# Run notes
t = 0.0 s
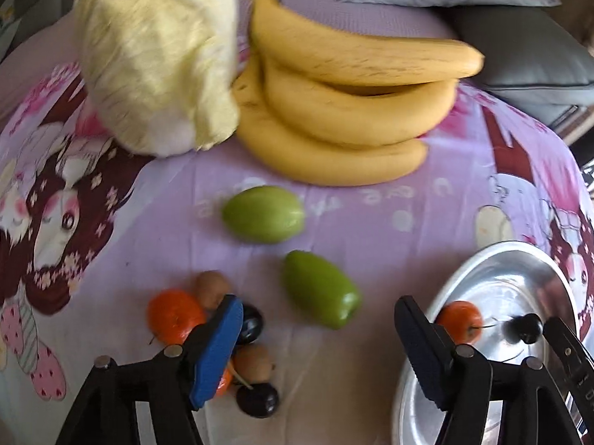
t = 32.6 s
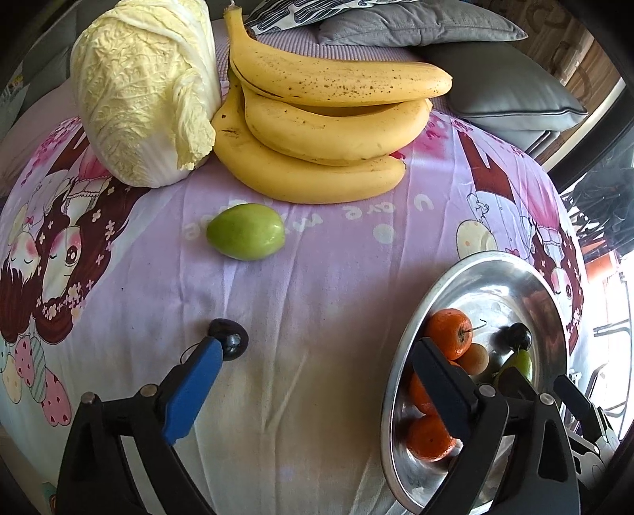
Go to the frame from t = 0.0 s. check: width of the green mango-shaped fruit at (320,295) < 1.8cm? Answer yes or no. No.
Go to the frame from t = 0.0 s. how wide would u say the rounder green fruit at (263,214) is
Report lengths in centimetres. 4
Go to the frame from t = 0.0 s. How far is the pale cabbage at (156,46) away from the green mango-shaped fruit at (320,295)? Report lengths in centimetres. 16
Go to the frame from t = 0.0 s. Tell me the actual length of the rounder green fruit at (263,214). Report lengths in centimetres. 5
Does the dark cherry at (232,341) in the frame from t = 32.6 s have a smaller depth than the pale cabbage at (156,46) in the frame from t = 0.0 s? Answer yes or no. No.
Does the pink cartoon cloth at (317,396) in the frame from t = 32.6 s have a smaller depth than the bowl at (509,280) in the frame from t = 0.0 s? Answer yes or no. Yes.
